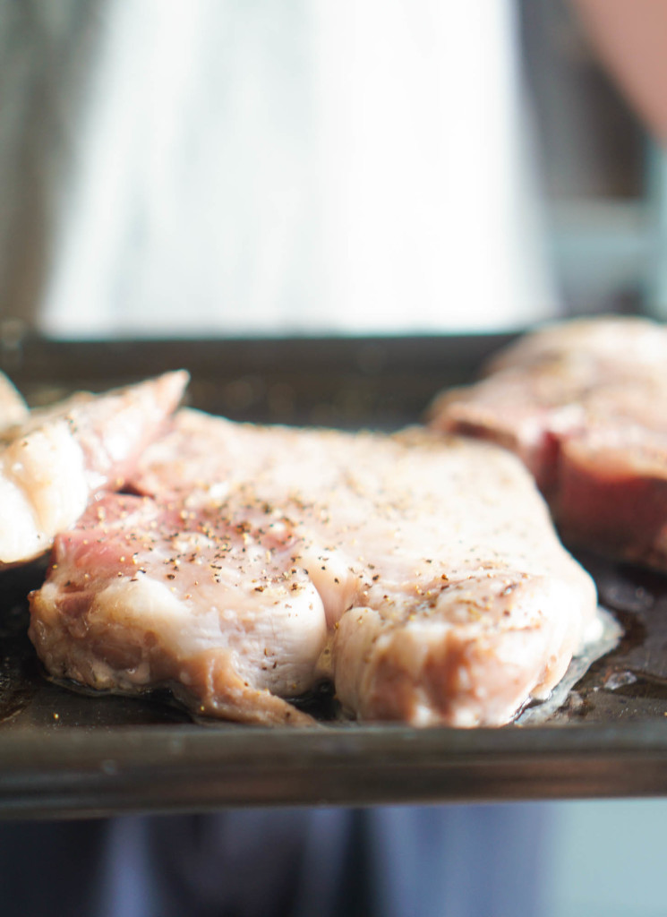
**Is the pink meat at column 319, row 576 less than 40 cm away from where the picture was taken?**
yes

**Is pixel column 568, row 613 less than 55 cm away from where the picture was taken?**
yes

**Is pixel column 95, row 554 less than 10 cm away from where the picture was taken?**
no

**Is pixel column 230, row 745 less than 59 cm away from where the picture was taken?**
yes

